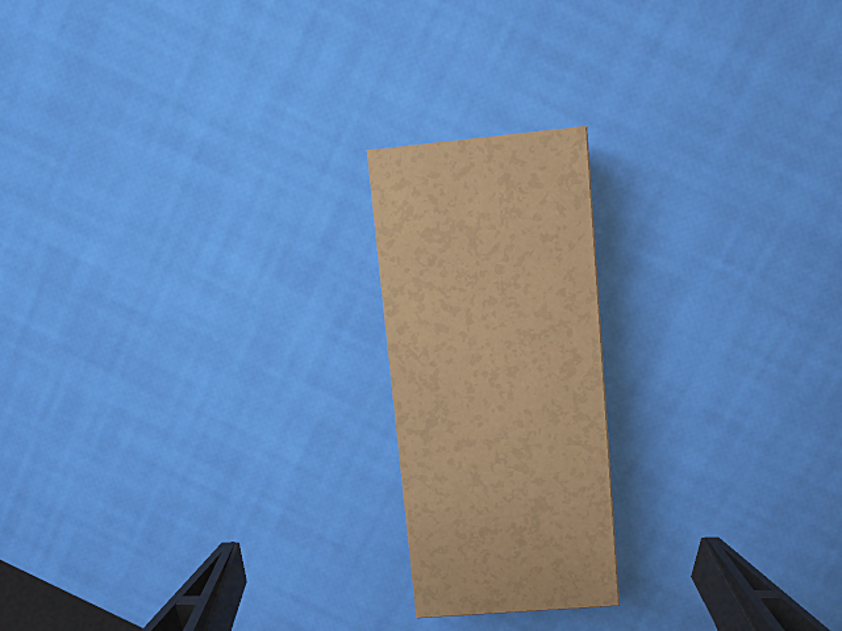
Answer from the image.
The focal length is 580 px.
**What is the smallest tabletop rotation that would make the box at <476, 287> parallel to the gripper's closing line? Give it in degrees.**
85

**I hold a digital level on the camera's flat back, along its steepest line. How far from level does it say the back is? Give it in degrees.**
7

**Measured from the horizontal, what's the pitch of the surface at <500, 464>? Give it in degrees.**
0

